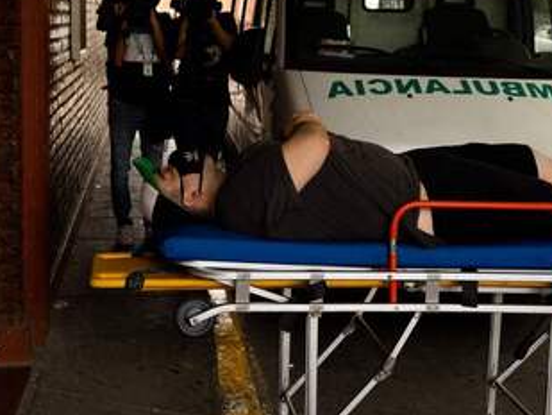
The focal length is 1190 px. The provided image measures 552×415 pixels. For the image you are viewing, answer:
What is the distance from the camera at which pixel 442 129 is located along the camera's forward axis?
6307mm

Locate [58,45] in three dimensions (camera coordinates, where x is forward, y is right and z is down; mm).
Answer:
(7637, -1396, -1037)

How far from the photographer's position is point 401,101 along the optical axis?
647 cm

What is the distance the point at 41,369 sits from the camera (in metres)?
6.06

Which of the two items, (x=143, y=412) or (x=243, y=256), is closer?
(x=243, y=256)

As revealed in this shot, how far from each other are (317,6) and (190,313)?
147 inches

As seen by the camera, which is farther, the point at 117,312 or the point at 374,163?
the point at 117,312

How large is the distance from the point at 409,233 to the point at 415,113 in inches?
92.5

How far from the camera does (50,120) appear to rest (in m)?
6.85

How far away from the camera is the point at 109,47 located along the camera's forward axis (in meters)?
8.31

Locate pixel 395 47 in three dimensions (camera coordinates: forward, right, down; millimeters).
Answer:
(7428, 752, -1005)

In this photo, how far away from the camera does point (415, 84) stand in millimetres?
6637

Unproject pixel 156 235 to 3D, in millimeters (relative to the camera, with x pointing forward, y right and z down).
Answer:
(4114, -410, 94)

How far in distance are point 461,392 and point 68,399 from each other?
1899mm

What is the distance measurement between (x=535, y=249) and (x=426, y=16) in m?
3.65

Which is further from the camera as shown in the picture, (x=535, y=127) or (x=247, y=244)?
(x=535, y=127)

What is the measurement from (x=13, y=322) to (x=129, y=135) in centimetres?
264

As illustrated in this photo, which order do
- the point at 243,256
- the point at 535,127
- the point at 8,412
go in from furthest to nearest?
the point at 535,127 > the point at 8,412 > the point at 243,256

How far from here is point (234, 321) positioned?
23.6ft

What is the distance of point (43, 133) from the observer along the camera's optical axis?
606 centimetres

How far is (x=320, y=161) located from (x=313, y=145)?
0.29ft

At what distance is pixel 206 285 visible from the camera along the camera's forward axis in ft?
13.1

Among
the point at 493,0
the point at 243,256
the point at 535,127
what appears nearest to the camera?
the point at 243,256
